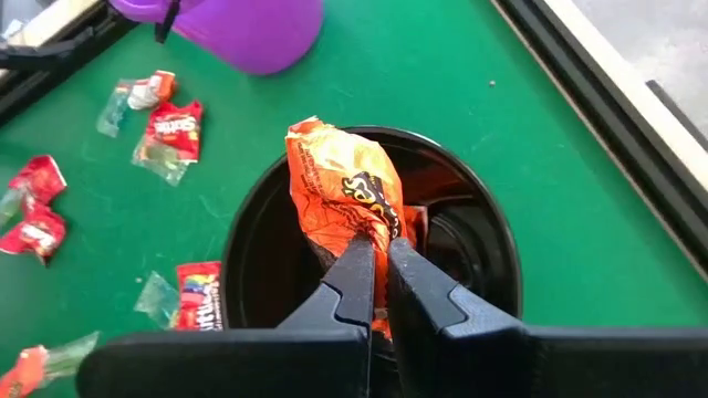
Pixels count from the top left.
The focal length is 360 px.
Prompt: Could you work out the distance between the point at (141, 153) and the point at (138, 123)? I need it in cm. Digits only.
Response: 5.1

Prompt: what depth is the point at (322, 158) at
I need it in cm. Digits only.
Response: 10.8

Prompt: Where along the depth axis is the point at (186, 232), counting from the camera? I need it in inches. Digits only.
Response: 14.2

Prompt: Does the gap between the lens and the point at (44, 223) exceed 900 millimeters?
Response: no

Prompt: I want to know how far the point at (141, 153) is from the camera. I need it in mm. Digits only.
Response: 406

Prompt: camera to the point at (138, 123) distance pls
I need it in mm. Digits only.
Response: 433

